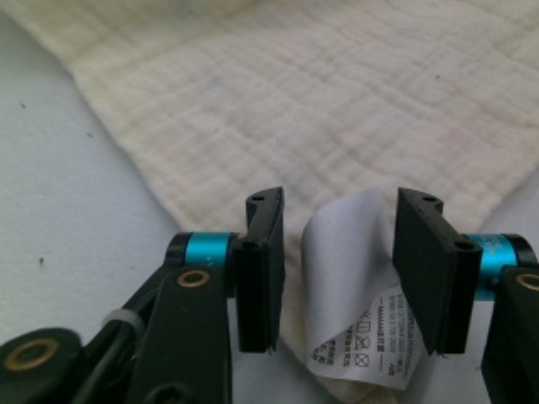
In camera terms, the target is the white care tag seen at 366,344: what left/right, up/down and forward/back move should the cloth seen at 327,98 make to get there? 5 millimeters right / 72 millimeters down / 61 millimeters back
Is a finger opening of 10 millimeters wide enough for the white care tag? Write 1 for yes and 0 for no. 0
